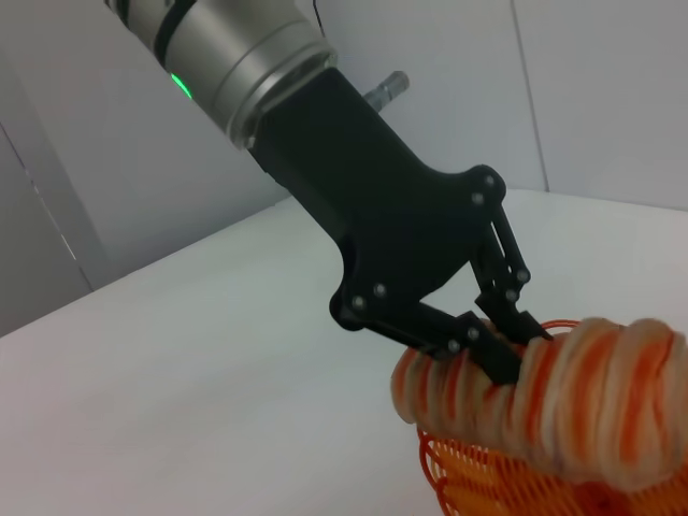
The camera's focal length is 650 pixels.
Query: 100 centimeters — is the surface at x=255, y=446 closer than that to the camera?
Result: yep
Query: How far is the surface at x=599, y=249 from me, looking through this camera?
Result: 53.4 centimeters
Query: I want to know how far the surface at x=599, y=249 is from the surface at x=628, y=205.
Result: 8.4 centimeters
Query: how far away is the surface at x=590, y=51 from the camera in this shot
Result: 55.0 centimeters
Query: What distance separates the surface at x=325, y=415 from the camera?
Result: 45.1 centimeters
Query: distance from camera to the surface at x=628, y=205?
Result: 59.0 centimeters
